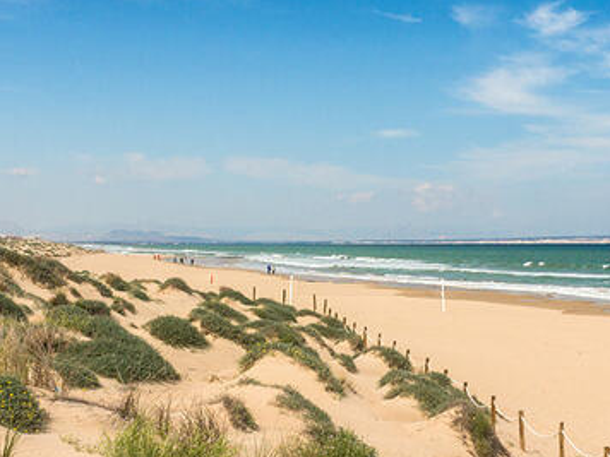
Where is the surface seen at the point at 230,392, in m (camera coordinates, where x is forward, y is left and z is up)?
(12.80, 1.19, -2.69)

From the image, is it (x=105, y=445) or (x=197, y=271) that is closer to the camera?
(x=105, y=445)

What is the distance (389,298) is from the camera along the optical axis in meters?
48.5

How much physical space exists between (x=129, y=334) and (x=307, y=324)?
1046 cm

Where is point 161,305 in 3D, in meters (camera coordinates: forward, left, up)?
(27.69, 5.05, -2.72)

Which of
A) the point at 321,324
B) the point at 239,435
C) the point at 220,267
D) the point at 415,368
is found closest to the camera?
the point at 239,435

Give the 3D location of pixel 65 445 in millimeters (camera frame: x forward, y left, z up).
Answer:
(8643, 2572, -2343)

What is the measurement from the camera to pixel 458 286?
60.5 metres

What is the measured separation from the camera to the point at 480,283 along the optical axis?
64.4m

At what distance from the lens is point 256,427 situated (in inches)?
443

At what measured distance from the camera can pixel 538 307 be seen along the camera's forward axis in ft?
142

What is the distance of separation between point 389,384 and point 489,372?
673cm

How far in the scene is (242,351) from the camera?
21460 mm

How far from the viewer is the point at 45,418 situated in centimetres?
951

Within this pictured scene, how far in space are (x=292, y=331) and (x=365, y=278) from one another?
167ft

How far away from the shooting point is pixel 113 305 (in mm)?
24200

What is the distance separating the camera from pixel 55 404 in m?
10.4

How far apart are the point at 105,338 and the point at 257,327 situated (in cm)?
763

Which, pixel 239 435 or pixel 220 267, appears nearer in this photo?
pixel 239 435

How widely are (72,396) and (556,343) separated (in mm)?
21489

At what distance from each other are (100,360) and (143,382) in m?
0.95

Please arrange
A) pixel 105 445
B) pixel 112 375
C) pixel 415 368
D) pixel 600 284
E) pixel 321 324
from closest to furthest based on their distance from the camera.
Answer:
pixel 105 445 → pixel 112 375 → pixel 415 368 → pixel 321 324 → pixel 600 284

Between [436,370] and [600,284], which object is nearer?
[436,370]
